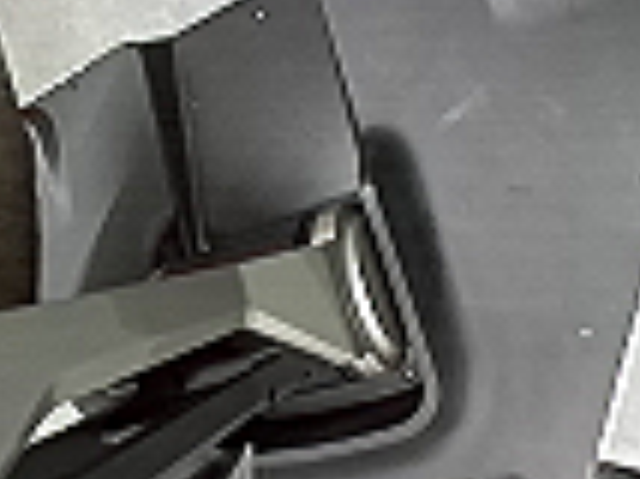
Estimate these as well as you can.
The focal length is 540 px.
Is it the spot at <254, 26> or the spot at <469, 164> that's closer to the camera? Reply in plain English.
=> The spot at <469, 164> is the nearer one.
Estimate how far from the lens the spot at <421, 410> is. Reply in plain English.
=> Roughly 36.2 centimeters.
Find out if the spot at <529, 422> is farther than 53 centimeters from the camera
Reply YES or NO.
=> NO.
How far does the spot at <302, 296> lie from the point of view of this shot? Reply in plain English.
=> About 29.5 centimeters.
Ranking the spot at <397, 146> and the spot at <152, 176> by distance from the camera, which comes out farther? Reply in plain English.
=> The spot at <152, 176> is the farther one.
The spot at <302, 296> is how far from the spot at <254, 26>? Reply in plain English.
=> They're about 33.3 centimeters apart.
